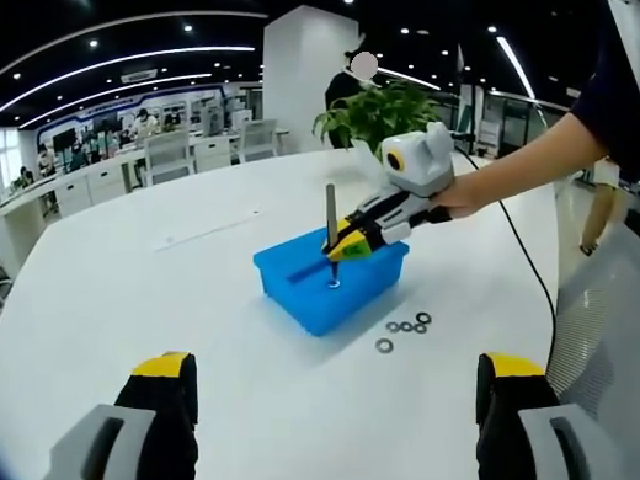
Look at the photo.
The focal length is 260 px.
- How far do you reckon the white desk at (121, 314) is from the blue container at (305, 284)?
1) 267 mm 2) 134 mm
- 1
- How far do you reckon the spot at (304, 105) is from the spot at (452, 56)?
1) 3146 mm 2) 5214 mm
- 1
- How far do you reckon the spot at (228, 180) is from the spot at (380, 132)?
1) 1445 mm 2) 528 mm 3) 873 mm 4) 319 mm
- 2
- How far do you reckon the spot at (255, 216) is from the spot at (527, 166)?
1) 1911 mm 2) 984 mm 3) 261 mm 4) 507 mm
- 4
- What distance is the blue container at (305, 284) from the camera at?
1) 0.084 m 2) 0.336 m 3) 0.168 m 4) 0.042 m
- 2
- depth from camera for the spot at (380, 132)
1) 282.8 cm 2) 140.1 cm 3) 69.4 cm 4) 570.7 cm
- 3
